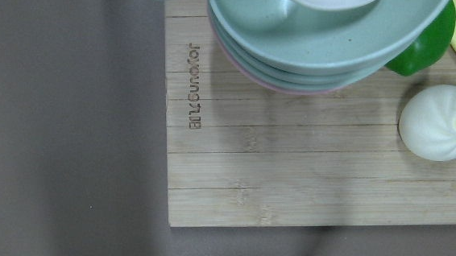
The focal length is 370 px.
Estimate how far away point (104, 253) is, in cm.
33.8
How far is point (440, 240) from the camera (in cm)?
33.0
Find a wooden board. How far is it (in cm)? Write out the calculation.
Pixel: (263, 158)
Opposite edges: (167, 111), (401, 109)
Apparent size = sqrt((401 - 167)^2 + (111 - 109)^2) = 234 px
Physical size: about 19.9 cm
Depth = focal length * physical size / apparent size = 370 * 19.9 / 234 = 31.5 cm
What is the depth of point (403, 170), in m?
0.320
